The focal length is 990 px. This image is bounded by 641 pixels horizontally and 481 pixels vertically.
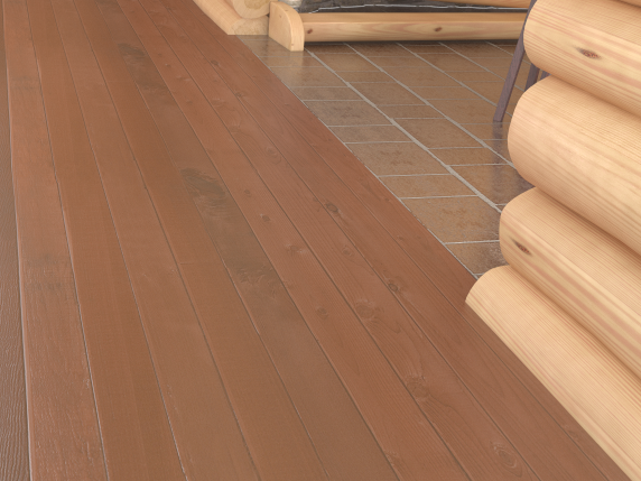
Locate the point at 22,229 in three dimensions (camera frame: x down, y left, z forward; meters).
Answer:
(-0.05, 1.21, 4.01)

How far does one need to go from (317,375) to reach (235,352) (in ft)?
0.94

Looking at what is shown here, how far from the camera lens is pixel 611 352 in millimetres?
3120

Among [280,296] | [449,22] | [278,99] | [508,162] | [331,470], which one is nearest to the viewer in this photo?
[331,470]

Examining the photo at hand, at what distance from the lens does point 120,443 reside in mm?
2750

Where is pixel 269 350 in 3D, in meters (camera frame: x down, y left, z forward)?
(0.36, 0.17, 3.28)

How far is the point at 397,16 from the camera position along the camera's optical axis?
7.82 m

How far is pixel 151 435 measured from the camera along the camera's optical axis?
2797 mm

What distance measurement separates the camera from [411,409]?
3031 millimetres

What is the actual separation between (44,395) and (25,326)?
429mm

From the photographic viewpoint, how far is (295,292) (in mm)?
3691

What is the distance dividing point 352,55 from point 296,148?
229 cm

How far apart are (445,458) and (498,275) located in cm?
102

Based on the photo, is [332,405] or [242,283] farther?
[242,283]

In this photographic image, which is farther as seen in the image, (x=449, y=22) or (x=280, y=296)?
(x=449, y=22)

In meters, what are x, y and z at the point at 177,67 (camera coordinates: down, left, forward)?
(-1.15, 0.95, 6.59)

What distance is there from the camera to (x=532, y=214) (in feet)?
11.4

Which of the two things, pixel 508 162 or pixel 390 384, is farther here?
pixel 508 162

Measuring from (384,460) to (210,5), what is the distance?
6.13m

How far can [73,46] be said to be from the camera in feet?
22.7

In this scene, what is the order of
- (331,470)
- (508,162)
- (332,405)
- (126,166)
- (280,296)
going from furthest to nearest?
1. (508,162)
2. (126,166)
3. (280,296)
4. (332,405)
5. (331,470)

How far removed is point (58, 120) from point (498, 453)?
11.1ft

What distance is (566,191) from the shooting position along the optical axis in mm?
3188
